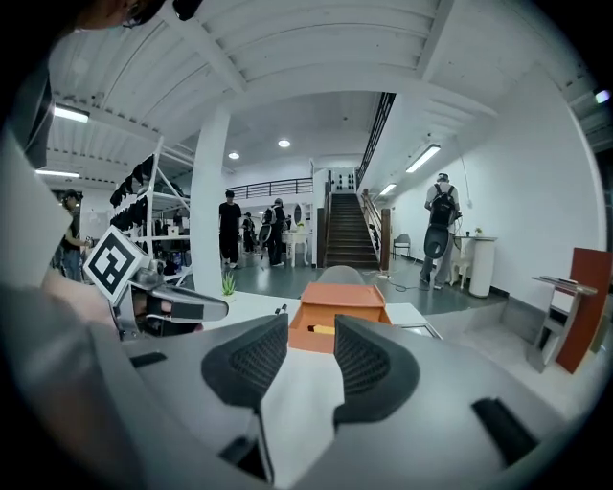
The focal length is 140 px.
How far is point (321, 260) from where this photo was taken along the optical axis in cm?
312.3

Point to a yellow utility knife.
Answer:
(321, 330)

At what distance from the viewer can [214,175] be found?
140.6cm

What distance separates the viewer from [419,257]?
3.17m

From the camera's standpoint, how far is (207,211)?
1399mm

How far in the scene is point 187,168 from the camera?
1.36m

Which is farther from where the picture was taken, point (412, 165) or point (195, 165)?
point (412, 165)

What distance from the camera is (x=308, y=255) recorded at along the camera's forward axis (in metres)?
3.54

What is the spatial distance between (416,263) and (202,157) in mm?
4631

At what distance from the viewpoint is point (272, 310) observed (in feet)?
1.56

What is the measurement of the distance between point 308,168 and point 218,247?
578.2cm

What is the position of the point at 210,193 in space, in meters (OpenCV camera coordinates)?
(-1.112, -0.586, 1.398)

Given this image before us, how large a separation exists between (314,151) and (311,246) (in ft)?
15.96

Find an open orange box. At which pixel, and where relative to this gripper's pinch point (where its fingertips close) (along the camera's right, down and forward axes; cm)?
(343, 302), offset (10.4, 10.9, 28.1)

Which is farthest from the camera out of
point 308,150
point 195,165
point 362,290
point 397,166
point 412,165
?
point 308,150

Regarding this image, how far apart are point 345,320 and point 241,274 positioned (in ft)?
9.95

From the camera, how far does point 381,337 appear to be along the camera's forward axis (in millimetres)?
69

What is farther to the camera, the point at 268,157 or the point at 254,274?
the point at 268,157

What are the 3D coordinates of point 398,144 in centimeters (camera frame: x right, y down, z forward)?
(177.1, -198.9, 224.4)
